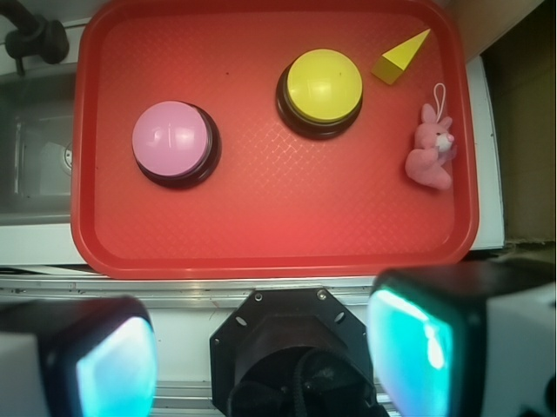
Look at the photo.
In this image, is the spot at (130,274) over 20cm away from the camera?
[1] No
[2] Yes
2
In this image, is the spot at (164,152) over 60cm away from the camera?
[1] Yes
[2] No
2
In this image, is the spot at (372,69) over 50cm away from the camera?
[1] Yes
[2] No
2
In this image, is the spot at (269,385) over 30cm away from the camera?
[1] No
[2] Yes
1
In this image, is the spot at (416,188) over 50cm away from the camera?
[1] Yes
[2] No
2
